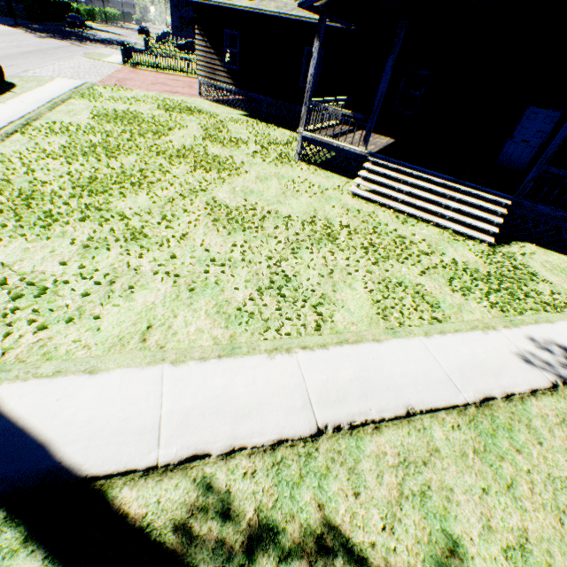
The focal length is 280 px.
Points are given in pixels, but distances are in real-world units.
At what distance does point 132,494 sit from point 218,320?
2.35m

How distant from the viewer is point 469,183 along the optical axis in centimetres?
895

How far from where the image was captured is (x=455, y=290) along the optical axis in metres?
6.16

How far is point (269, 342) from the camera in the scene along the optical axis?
13.9ft

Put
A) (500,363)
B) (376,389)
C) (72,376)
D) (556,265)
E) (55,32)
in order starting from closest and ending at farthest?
(72,376) < (376,389) < (500,363) < (556,265) < (55,32)

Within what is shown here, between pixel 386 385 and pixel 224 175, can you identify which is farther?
pixel 224 175

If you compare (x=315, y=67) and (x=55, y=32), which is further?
(x=55, y=32)

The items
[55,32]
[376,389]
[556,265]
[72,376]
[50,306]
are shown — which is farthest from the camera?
[55,32]

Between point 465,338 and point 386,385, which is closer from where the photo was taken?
point 386,385

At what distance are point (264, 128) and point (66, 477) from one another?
15.8 m

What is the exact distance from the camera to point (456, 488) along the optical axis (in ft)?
10.2

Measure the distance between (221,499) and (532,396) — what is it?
15.0ft

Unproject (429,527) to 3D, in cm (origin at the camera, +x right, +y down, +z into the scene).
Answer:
(143, 240, 279)

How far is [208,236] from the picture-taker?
6270 mm

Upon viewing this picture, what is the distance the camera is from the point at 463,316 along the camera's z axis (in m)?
5.55

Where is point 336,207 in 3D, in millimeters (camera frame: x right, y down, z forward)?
(1588, -2282, 8539)

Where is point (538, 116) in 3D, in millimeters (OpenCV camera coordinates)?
(9813, -6434, 10922)

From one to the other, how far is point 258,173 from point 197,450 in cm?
873

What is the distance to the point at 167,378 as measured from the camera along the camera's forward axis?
11.6 feet

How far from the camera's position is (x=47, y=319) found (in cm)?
401

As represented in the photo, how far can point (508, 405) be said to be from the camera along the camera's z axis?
13.2 feet

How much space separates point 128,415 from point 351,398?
2669mm

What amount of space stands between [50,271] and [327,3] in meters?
10.4
